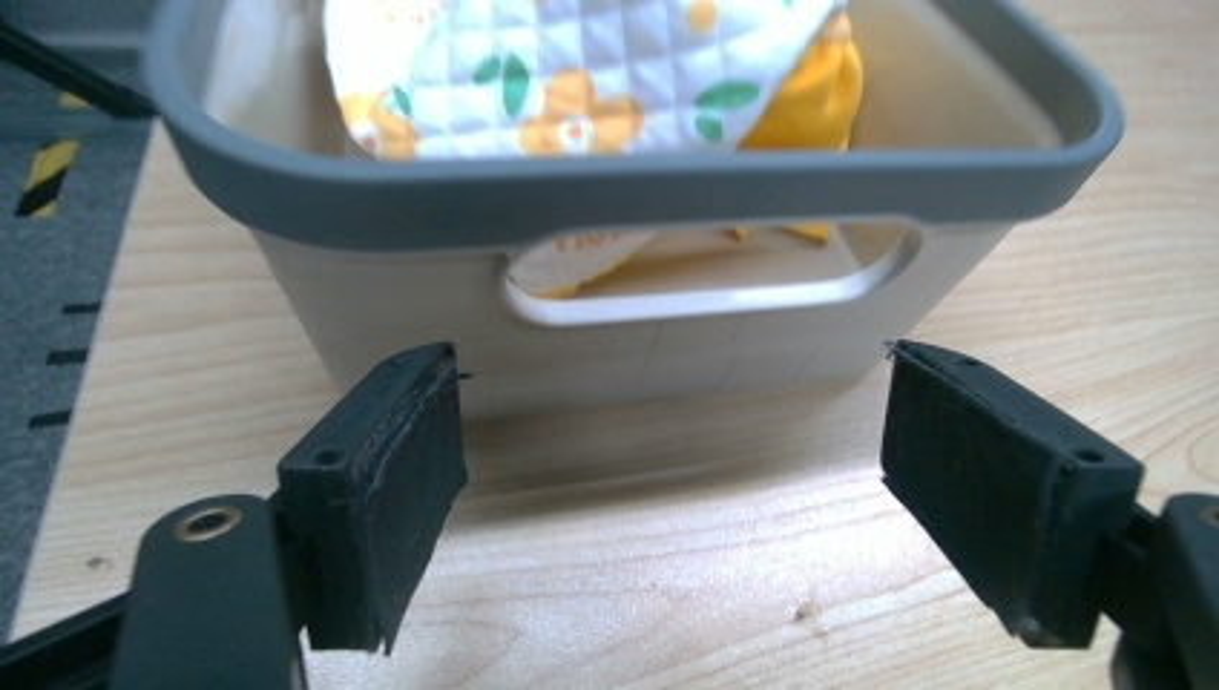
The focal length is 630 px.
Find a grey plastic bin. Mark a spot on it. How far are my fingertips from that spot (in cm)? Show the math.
Where the fingertips would meet: at (663, 386), depth ≈ 11.4 cm
Grey plastic bin: at (987, 127), depth ≈ 16.6 cm
Ahead = object depth - fingertip depth = 16.6 - 11.4 = 5.2 cm
Right of the fingertips ≈ 9.2 cm
Down from the fingertips ≈ -6.6 cm
Straight-line distance = sqrt(ahead^2 + right^2 + down^2) = sqrt(5.2^2 + 9.2^2 + (-6.6)^2) = 12.5 cm
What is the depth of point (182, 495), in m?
0.147
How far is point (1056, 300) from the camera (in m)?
0.231
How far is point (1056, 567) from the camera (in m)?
0.069
